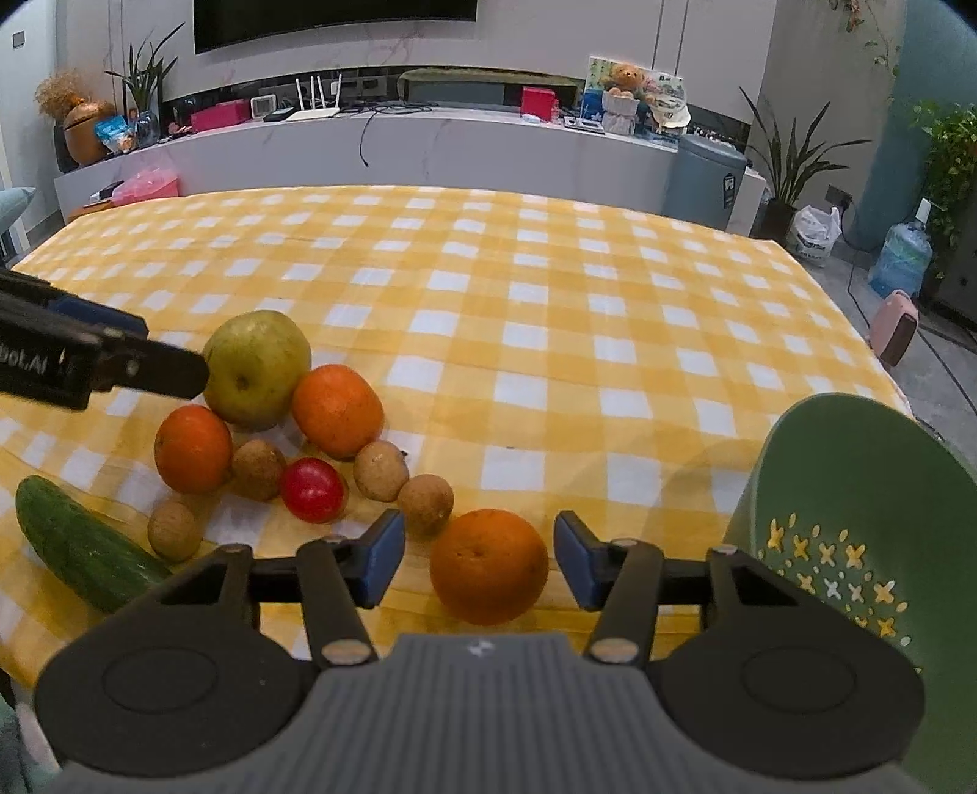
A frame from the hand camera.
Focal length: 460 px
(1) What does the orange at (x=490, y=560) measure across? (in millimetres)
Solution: 44 mm.
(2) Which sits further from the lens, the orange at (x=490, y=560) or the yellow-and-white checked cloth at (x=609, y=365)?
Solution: The yellow-and-white checked cloth.
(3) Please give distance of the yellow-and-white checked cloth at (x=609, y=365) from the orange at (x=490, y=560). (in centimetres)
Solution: 17.7 cm.
